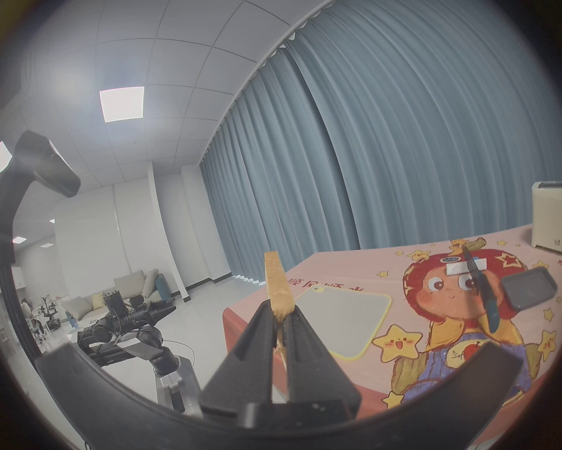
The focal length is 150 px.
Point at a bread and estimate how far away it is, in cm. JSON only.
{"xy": [277, 286], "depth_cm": 9.4}
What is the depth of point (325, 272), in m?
0.57
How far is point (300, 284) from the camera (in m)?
0.54
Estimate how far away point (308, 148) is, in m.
1.26
